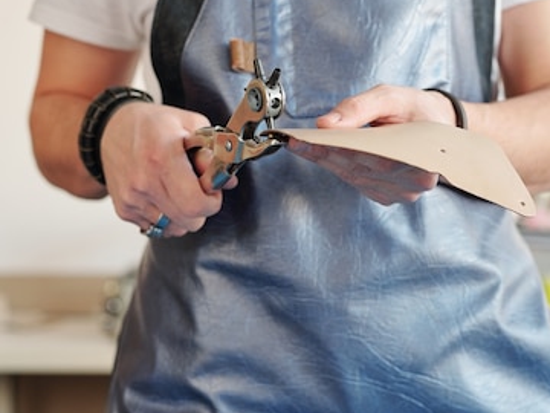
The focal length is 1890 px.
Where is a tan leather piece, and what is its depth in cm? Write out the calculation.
Location: (434, 156)
Endpoints: (278, 129), (526, 187)
Apparent span = sqrt((526 - 278)**2 + (187 - 129)**2) = 255 px
Real span ~ 18.3 cm
Depth = focal length * real span / apparent span = 1890 * 18.3 / 255 = 135.6 cm
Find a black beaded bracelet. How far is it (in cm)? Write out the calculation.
Location: (100, 123)
Endpoints: (84, 165), (122, 86)
Apparent span = sqrt((122 - 84)**2 + (165 - 86)**2) = 88 px
Real span ~ 7.5 cm
Depth = focal length * real span / apparent span = 1890 * 7.5 / 88 = 161.1 cm
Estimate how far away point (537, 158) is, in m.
1.634
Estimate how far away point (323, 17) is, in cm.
161.0
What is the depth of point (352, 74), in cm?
159.9
